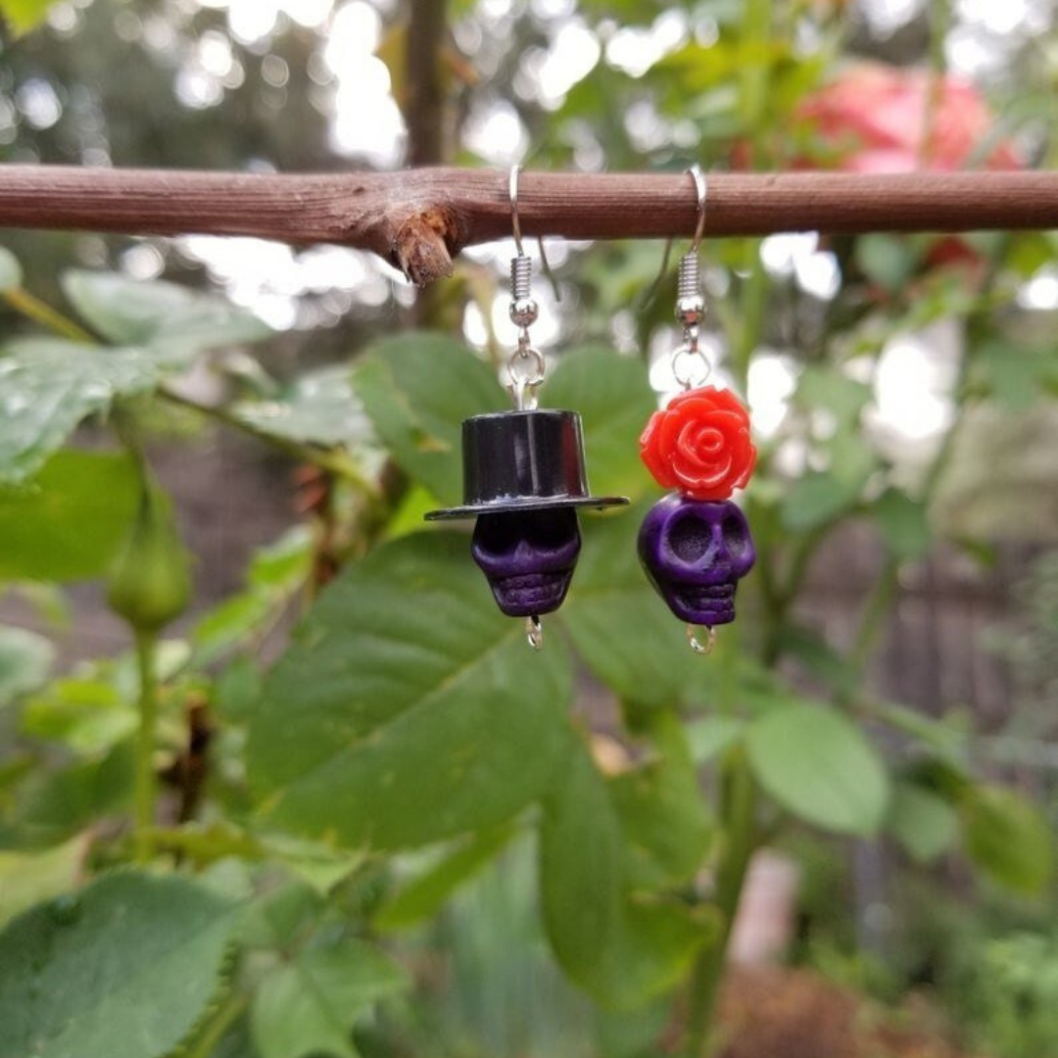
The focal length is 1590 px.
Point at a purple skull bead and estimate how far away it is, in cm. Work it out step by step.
Location: (697, 556)
Edges: (677, 493), (715, 624)
Apparent span = sqrt((715 - 677)^2 + (624 - 493)^2) = 136 px
Real span: about 1.3 cm
Distance = focal length * real span / apparent span = 1590 * 1.3 / 136 = 15.2 cm
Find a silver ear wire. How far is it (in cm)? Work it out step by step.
Location: (521, 313)
Edges: (513, 166), (530, 410)
Apparent span = sqrt((530 - 513)^2 + (410 - 166)^2) = 245 px
Real span: about 2.5 cm
Distance = focal length * real span / apparent span = 1590 * 2.5 / 245 = 16.2 cm
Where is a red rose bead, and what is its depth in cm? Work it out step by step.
Location: (700, 445)
Edges: (639, 450), (751, 440)
Apparent span = sqrt((751 - 639)^2 + (450 - 440)^2) = 112 px
Real span: about 1.1 cm
Distance = focal length * real span / apparent span = 1590 * 1.1 / 112 = 15.6 cm
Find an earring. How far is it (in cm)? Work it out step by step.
Location: (698, 474)
Edges: (695, 169), (698, 651)
Apparent span = sqrt((698 - 695)^2 + (651 - 169)^2) = 482 px
Real span: about 4.7 cm
Distance = focal length * real span / apparent span = 1590 * 4.7 / 482 = 15.5 cm
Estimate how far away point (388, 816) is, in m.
0.175
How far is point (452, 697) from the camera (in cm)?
17.9
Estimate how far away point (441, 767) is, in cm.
17.6
